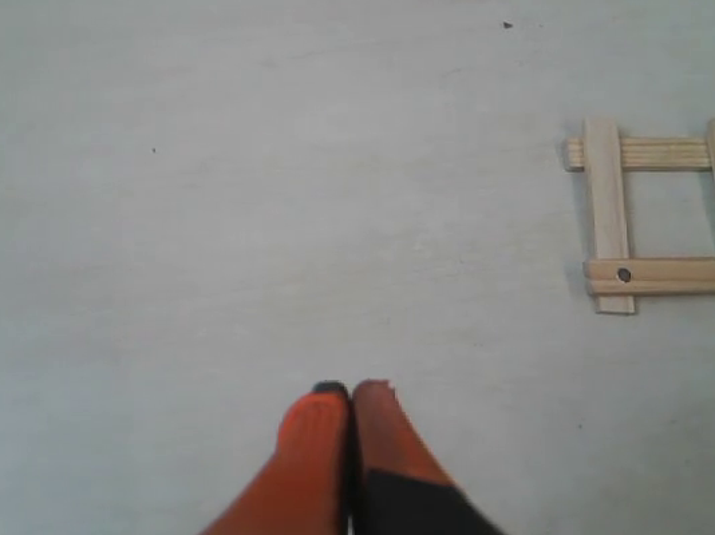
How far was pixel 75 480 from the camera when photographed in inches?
11.22

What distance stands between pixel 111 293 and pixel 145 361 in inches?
1.48

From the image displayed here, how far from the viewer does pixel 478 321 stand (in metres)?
0.34

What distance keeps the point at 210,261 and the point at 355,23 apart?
0.563ft

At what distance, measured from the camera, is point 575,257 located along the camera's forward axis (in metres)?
0.35

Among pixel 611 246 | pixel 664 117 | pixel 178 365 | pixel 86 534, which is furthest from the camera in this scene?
pixel 664 117

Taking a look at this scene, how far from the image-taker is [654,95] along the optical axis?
0.40 m

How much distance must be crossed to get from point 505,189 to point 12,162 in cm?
25.8

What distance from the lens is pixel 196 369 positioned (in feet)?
1.01

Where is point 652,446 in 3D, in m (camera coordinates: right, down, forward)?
(0.142, 0.086, 0.324)

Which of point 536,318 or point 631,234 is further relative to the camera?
point 631,234

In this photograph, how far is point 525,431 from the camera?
319mm

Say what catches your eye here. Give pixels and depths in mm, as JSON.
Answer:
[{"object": "pale tabletop", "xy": [188, 202], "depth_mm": 337}]

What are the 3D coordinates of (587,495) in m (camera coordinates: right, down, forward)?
(0.106, 0.105, 0.312)

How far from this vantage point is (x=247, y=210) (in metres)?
0.34

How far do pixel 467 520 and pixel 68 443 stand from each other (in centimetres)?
26.0

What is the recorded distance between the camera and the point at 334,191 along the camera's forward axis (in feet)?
1.15

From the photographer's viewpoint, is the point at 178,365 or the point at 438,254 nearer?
the point at 178,365
